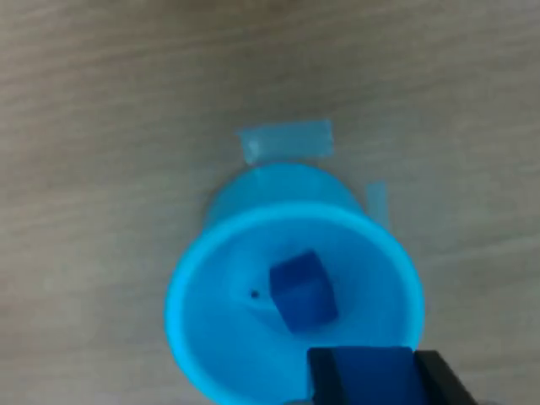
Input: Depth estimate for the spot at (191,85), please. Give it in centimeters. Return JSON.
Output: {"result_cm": 23.8}
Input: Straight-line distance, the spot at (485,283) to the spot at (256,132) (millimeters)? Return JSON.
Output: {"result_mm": 150}
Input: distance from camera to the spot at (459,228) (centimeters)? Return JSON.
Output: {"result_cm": 27.0}
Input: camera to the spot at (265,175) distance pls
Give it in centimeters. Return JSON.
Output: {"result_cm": 23.7}
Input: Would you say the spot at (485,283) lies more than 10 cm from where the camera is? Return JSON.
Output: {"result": true}
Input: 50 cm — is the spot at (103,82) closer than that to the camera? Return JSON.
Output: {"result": true}
